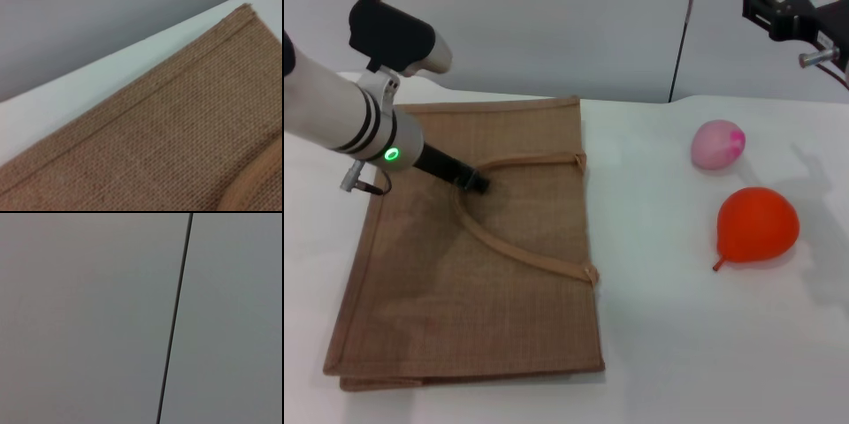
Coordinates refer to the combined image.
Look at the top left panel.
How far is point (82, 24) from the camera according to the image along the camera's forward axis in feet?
0.961

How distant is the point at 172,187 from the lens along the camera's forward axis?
23.1 centimetres

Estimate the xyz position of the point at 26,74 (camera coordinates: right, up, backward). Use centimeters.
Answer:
(-10.5, 2.9, -30.8)

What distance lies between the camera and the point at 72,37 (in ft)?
0.978

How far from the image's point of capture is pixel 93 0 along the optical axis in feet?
0.912

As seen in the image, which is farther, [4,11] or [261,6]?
[261,6]

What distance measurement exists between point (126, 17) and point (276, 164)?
182 millimetres

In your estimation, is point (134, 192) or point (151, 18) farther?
point (151, 18)

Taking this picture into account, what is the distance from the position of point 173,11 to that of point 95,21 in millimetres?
86

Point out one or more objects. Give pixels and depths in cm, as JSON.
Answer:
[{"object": "handle", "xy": [261, 178], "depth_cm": 23.6}]

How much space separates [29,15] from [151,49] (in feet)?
0.338

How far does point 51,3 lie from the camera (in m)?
0.261

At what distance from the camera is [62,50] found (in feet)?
0.999

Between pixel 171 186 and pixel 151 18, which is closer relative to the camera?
pixel 171 186

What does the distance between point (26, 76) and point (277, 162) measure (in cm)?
22.5

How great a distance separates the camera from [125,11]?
30.7 cm

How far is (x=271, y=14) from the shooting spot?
0.314 metres

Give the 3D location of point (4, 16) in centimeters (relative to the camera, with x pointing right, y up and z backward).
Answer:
(-10.4, 6.8, -25.5)
